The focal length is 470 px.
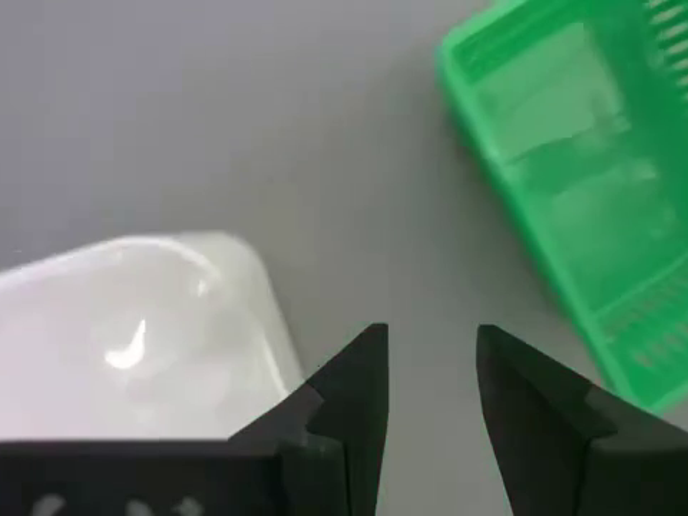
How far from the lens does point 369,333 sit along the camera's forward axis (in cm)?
9.8

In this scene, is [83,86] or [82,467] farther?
[83,86]

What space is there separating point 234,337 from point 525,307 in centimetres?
13.7

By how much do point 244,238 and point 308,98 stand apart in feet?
0.218

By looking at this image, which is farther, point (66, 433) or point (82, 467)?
point (66, 433)

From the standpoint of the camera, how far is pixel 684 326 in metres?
0.169

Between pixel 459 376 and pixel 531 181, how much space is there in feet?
0.326

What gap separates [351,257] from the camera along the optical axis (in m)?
0.212

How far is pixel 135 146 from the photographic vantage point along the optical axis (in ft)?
0.657

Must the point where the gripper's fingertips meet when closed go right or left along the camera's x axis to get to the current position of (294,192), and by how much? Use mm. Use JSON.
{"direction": "left", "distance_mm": 43}

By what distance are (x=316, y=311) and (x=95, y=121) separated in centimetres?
12.0

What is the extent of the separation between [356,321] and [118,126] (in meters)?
0.129

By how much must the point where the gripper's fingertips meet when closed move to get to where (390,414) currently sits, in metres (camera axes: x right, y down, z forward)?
(0.002, 0.057, 0.119)

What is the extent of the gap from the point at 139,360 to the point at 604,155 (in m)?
0.230

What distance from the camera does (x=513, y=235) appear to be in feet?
0.685

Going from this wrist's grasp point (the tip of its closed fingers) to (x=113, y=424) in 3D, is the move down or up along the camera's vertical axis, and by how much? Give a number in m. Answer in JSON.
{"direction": "down", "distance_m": 0.057}

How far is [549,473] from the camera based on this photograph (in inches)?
2.56

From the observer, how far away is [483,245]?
0.210m

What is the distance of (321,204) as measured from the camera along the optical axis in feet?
0.681

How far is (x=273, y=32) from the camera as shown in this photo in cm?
19.1

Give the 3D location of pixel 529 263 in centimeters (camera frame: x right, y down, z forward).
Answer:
(8.8, 0.2, 21.2)

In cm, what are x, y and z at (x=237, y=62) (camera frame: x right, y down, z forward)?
(-4.3, -7.9, 19.4)

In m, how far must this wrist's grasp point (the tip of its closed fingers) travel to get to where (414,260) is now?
0.107

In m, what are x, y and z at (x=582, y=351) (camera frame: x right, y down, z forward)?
(0.120, 0.047, 0.221)

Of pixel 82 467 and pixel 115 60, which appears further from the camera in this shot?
pixel 115 60
